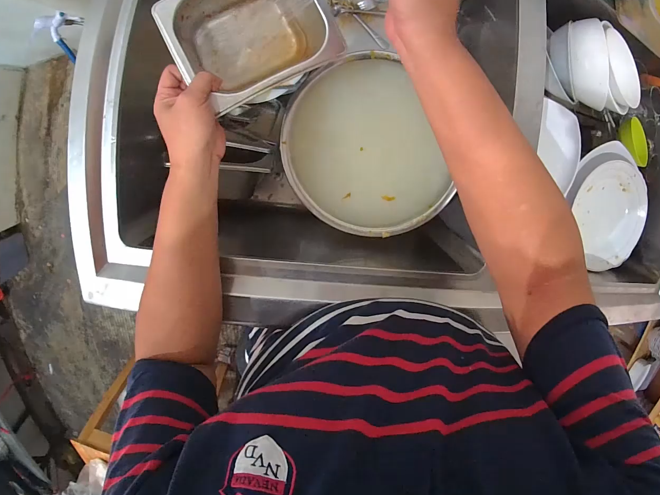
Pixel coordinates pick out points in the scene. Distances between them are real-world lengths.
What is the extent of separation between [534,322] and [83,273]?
1.766 feet

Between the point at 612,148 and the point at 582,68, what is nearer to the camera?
the point at 582,68

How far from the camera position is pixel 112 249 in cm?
37.4

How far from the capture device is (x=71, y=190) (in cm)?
32.9

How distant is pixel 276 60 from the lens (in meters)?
0.376

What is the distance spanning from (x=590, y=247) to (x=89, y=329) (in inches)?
88.10

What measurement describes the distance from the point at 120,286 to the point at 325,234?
41.2cm

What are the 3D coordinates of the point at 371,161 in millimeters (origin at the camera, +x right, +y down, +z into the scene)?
(60, -124, 455)

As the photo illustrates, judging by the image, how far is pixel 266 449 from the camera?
17.8 cm

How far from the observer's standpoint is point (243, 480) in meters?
0.156

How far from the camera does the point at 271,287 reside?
849 millimetres

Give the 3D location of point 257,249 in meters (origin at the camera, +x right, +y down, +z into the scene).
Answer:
(-0.149, 0.005, 0.654)

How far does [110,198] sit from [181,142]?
164 mm

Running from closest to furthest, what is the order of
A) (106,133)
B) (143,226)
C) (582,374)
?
(582,374)
(106,133)
(143,226)

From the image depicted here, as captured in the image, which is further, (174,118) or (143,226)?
(143,226)

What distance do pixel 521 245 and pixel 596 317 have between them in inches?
3.79

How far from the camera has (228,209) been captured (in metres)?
0.653

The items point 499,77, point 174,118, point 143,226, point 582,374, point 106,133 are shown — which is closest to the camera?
point 582,374

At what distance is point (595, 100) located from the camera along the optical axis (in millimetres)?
365

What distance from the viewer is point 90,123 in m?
0.306

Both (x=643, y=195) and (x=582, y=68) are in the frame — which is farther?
(x=643, y=195)

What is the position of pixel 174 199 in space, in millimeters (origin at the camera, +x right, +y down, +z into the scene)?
(-155, -47, 295)

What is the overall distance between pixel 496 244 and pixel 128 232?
432mm
